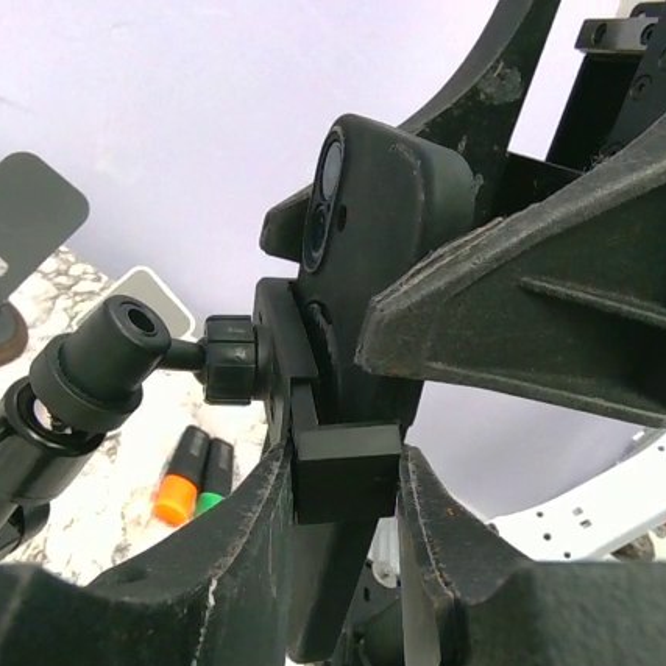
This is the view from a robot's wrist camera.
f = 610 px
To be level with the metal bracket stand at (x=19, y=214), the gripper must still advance 10.9 inches.
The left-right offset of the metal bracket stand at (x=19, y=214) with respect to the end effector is 9.4 inches to the left.
